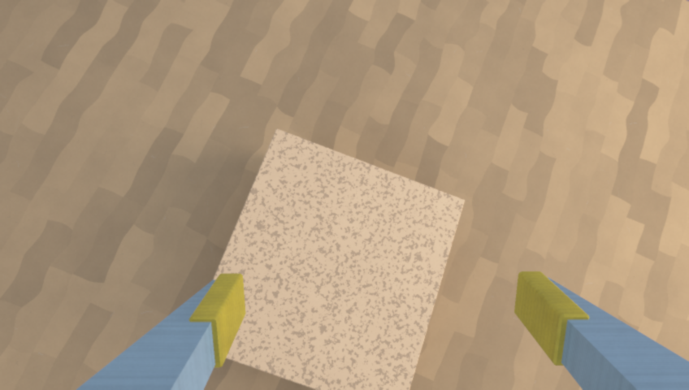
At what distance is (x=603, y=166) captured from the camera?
483 mm

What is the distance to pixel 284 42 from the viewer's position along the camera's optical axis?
0.465m

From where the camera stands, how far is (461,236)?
1.464 ft

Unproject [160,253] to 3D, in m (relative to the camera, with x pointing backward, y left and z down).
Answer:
(-0.406, 0.183, 0.059)

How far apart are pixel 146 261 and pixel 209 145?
13.3 centimetres

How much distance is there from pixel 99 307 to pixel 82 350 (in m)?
0.040

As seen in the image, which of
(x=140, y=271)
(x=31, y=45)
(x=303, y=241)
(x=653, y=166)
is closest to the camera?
(x=303, y=241)

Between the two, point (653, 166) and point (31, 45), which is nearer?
point (31, 45)

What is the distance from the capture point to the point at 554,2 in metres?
0.521

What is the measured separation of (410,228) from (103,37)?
0.386 metres

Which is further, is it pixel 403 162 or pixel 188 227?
pixel 403 162

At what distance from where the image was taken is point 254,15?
1.533ft

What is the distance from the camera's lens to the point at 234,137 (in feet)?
1.434

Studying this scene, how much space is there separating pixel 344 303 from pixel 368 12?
344 mm

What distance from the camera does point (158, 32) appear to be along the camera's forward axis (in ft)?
1.475

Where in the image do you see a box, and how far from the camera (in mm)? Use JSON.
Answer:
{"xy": [337, 268], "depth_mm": 335}

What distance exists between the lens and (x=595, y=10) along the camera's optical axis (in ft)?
1.724

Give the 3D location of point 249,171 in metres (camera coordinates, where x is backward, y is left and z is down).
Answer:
(-0.432, 0.101, -0.025)
